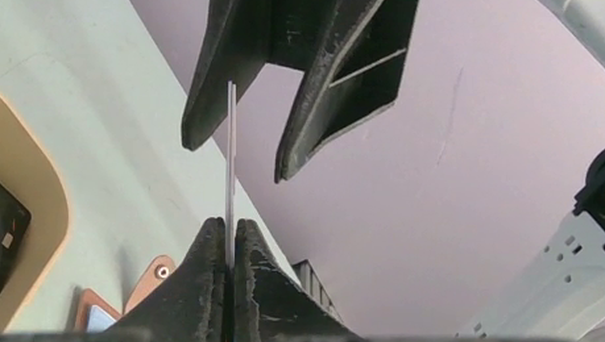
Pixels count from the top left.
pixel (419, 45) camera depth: 72.0 centimeters
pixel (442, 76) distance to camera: 73.6 centimeters
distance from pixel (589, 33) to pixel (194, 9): 48.6 centimeters
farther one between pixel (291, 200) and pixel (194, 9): pixel (291, 200)
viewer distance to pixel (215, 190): 62.1 centimeters
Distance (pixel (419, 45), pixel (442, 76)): 5.1 centimeters
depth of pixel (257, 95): 74.2 centimeters
